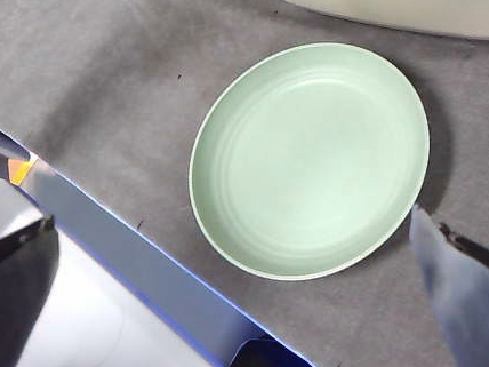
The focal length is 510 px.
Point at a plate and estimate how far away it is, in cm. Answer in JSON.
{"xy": [310, 157], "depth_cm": 41.6}
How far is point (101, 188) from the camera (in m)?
0.520
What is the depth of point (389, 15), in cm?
40.4
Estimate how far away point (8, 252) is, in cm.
10.4
